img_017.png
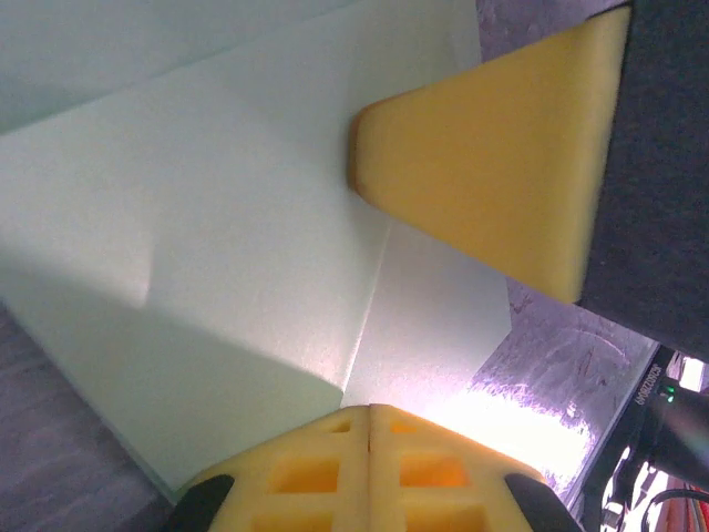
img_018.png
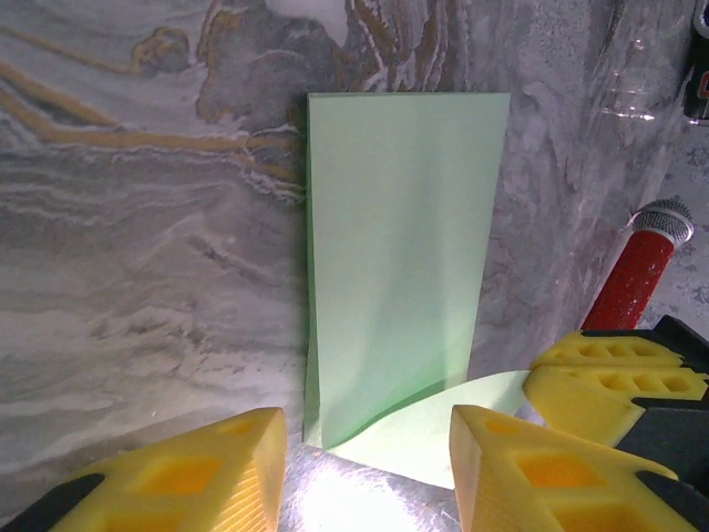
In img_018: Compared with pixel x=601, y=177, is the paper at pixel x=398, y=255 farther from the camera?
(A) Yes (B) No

(B) No

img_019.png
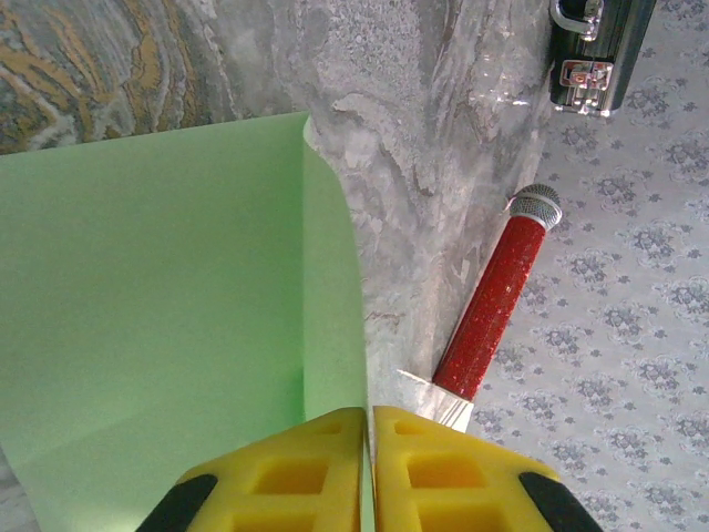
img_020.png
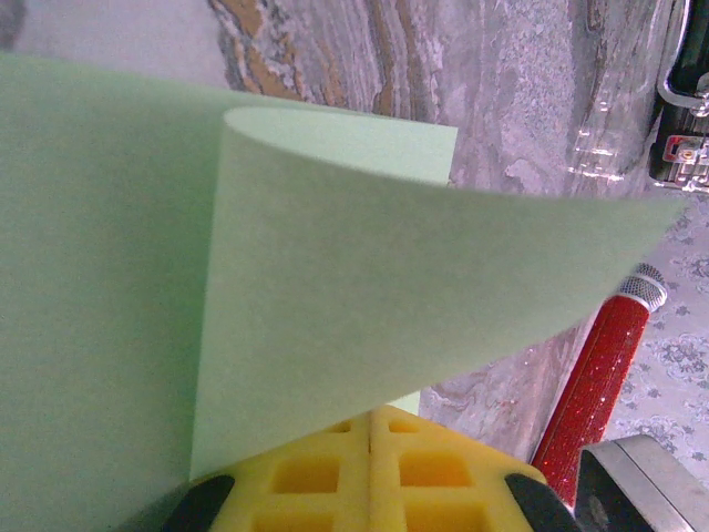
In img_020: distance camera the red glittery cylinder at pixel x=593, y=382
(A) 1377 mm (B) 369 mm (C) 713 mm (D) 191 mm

(B) 369 mm

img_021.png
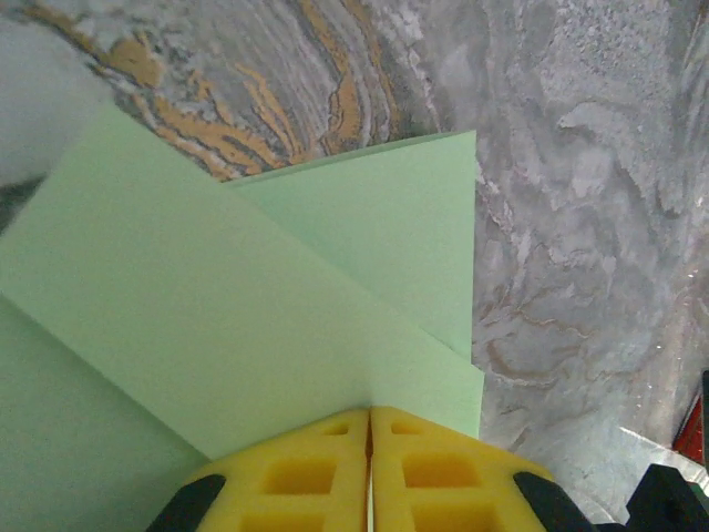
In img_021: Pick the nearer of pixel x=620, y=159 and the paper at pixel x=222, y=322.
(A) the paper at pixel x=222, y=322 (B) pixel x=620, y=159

(A) the paper at pixel x=222, y=322

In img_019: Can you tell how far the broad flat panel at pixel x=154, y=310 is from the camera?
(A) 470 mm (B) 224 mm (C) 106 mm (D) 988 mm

(C) 106 mm

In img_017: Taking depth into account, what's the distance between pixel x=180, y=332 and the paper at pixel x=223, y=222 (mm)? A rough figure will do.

17 mm

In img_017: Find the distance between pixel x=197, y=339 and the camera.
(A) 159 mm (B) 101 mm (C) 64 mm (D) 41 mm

(C) 64 mm

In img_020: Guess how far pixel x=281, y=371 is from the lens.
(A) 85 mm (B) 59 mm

(B) 59 mm

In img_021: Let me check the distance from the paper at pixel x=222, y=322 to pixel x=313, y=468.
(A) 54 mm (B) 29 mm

(B) 29 mm

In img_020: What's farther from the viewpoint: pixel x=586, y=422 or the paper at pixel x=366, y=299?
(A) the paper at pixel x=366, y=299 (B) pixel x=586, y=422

(B) pixel x=586, y=422

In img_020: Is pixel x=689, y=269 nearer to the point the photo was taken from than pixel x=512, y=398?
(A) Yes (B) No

(B) No

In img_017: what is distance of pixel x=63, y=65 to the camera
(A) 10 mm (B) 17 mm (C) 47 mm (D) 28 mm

(C) 47 mm

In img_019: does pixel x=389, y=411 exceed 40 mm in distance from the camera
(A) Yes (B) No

(A) Yes

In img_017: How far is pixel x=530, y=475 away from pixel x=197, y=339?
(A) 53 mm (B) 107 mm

(A) 53 mm

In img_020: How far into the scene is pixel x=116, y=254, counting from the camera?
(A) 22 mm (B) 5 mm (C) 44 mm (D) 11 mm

(C) 44 mm

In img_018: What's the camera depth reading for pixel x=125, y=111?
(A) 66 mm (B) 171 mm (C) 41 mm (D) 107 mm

(A) 66 mm

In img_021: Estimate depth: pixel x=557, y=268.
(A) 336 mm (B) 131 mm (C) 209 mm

(B) 131 mm

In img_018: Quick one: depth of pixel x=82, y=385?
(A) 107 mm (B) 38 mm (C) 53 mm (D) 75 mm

(D) 75 mm

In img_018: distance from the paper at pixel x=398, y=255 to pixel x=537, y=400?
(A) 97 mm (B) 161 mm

(A) 97 mm

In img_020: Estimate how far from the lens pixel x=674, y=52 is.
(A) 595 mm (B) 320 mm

(B) 320 mm

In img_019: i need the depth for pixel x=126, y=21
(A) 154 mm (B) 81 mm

(B) 81 mm

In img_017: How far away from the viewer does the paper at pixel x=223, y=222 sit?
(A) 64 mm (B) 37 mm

(A) 64 mm

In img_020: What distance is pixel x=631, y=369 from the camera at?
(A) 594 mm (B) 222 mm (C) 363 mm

(A) 594 mm

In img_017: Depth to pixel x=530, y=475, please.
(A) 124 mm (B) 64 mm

(B) 64 mm

